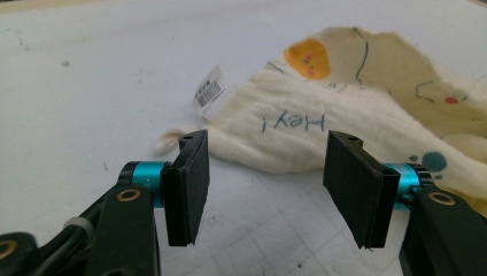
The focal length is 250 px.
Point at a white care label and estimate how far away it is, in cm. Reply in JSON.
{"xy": [214, 90], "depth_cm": 16.2}
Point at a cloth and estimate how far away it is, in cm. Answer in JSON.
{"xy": [350, 83], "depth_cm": 16.2}
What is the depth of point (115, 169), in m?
0.134
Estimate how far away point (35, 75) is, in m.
0.172
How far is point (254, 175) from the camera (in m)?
0.139
